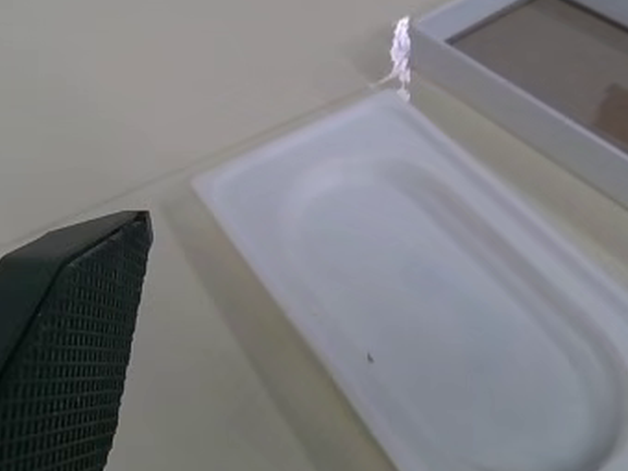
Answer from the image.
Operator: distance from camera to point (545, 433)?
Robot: 194 millimetres
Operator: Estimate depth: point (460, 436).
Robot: 195 millimetres
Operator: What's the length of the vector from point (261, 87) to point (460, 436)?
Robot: 163 millimetres
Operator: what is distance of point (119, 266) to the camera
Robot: 91 millimetres
